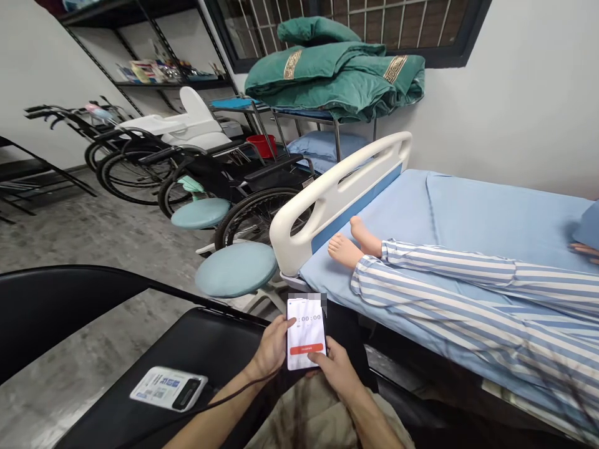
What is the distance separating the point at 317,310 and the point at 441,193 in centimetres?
77.5

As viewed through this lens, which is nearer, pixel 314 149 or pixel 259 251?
pixel 259 251

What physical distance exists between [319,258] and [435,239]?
39.2 centimetres

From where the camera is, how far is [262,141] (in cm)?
180.4

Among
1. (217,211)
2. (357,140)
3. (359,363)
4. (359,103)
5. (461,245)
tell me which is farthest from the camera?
(357,140)

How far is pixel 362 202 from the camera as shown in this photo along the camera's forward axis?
27.39 inches

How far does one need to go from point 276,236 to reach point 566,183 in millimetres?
2132

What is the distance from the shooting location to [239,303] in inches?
44.63

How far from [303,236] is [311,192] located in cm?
15.2

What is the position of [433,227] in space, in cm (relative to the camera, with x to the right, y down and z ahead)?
(46.9, 1.5, 60.2)

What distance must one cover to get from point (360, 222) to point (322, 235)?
140 mm

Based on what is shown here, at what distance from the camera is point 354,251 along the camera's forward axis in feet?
1.536

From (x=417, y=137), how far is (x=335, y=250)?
53.19 inches

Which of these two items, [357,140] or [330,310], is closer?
[330,310]

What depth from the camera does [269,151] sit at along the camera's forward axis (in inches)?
70.38

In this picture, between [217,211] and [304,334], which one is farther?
[217,211]

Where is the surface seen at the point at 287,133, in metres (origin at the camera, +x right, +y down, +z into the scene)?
(-0.092, -1.082, 1.836)

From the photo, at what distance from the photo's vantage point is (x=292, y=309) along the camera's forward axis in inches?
16.70

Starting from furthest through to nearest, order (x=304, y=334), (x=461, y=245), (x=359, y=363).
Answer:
1. (x=461, y=245)
2. (x=359, y=363)
3. (x=304, y=334)

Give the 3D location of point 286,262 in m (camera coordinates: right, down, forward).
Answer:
(-0.029, 0.132, 0.531)

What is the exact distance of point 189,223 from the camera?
1.070m

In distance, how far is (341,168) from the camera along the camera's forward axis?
0.507 metres

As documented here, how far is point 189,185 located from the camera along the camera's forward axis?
4.772ft
